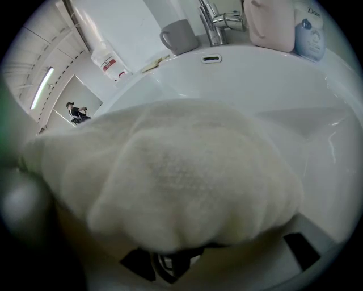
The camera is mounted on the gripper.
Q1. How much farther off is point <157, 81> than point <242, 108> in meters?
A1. About 0.170 m

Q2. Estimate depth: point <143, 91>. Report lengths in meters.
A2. About 0.333 m

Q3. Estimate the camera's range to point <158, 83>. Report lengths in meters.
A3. About 0.343 m

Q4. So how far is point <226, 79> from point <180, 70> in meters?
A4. About 0.153 m

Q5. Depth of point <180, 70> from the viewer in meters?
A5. About 0.225 m

